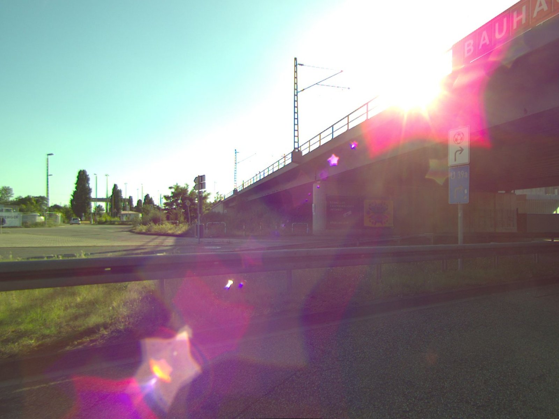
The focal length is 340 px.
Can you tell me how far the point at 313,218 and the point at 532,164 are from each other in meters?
16.7

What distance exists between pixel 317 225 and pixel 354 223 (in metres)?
3.71

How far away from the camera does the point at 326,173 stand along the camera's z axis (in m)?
29.3

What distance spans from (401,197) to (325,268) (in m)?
29.6

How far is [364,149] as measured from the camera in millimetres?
23348

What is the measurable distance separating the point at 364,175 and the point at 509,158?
38.8 feet

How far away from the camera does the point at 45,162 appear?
167 feet

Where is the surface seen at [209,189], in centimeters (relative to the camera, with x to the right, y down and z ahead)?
(-1158, -315, 5770)

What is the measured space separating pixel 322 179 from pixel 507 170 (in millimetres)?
14751

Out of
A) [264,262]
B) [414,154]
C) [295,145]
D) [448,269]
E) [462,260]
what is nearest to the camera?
[264,262]

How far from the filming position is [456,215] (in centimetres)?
3700

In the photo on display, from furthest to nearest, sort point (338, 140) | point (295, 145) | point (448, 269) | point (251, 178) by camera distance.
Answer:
1. point (251, 178)
2. point (295, 145)
3. point (338, 140)
4. point (448, 269)

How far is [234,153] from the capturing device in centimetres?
7141

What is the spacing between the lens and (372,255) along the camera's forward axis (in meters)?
6.10

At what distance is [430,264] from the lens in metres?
9.07

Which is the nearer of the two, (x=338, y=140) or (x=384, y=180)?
(x=338, y=140)

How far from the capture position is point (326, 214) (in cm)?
3056

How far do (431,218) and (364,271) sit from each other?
31.8 metres

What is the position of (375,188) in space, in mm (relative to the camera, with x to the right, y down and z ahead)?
(9199, -2003, 32753)

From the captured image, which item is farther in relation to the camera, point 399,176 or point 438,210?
point 438,210

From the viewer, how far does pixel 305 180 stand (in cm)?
3530

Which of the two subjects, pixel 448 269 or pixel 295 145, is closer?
pixel 448 269

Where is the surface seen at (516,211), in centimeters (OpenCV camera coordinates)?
(3092, 30, 4359)
